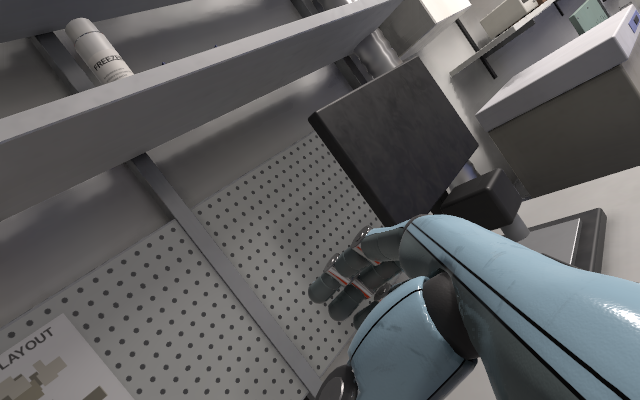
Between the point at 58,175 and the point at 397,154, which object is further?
the point at 397,154

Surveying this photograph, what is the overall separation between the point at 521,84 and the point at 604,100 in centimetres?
24.2

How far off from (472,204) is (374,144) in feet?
0.767

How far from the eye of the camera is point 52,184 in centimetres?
59.4

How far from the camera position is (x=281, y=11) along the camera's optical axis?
3.741ft

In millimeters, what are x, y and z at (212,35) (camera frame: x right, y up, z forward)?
(-291, 446, 976)

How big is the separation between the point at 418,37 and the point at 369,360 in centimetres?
125.6

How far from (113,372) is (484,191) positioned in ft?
2.422

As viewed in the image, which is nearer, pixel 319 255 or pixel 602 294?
pixel 602 294

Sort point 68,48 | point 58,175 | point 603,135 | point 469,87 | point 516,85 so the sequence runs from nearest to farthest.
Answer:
point 58,175
point 68,48
point 603,135
point 516,85
point 469,87

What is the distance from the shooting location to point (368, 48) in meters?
1.114

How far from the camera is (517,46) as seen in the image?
2.019 m

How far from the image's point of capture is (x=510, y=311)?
7.2cm

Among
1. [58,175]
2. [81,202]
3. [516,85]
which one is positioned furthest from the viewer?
[516,85]

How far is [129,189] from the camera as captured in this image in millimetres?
751

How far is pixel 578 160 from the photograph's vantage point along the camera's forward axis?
3.702ft

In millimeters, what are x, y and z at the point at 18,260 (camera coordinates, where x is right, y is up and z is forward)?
(-522, -105, 624)

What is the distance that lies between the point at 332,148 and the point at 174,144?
1.349 feet

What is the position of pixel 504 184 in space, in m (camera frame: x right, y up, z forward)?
(0.369, 0.031, 0.720)

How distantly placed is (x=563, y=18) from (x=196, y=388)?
10.599ft

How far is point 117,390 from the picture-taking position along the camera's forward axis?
608mm

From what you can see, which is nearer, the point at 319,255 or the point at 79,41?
the point at 79,41

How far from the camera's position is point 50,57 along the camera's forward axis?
2.334 ft
